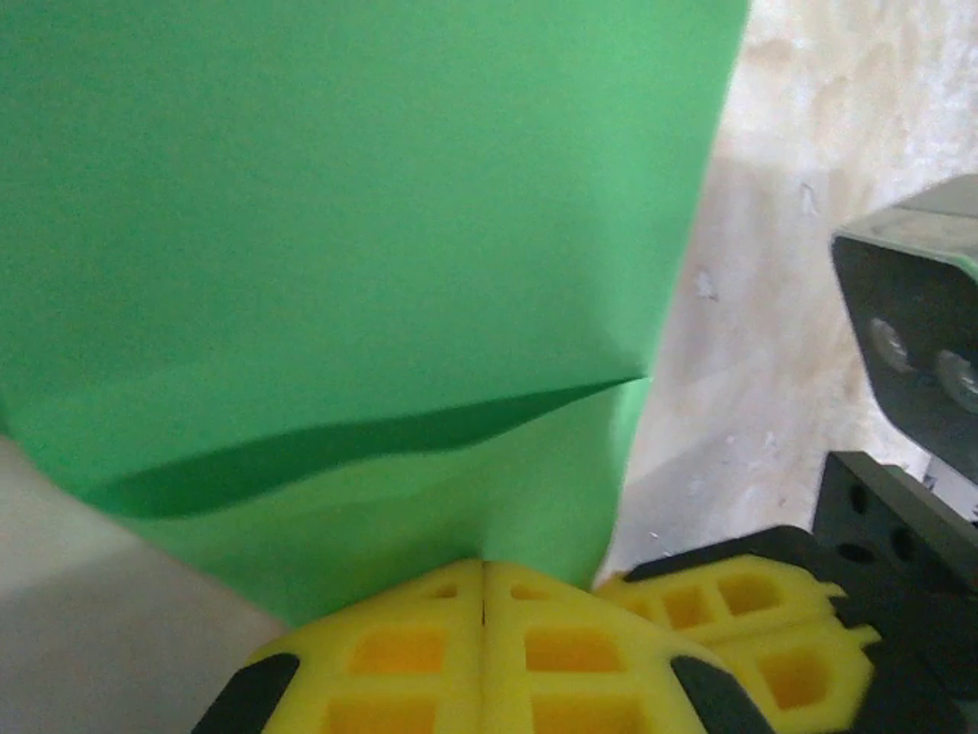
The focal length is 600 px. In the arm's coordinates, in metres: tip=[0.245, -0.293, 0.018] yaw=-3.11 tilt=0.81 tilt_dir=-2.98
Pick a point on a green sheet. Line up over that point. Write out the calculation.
Green sheet: pixel (341, 256)
Where the gripper would land: (465, 579)
Error right in the image ≈ -0.018 m
Error up in the image ≈ 0.054 m
Image right, in the arm's axes = (cos(yaw), sin(yaw)) = (cos(-3.11), sin(-3.11)) = (-1.000, -0.032)
Image up, in the arm's axes = (-sin(yaw), cos(yaw)) = (0.032, -1.000)
Move = error right × image right + error up × image up = -0.018 × (-1.000, -0.032) + 0.054 × (0.032, -1.000) = (0.020, -0.053) m
Target = tip + move = (0.245, -0.293) + (0.020, -0.053) = (0.265, -0.346) m
Distance to move = √(0.020² + (-0.053)²) = 0.057 m
Lined up before moving (within 0.02 m)? 0.057 ≥ 0.02, so no
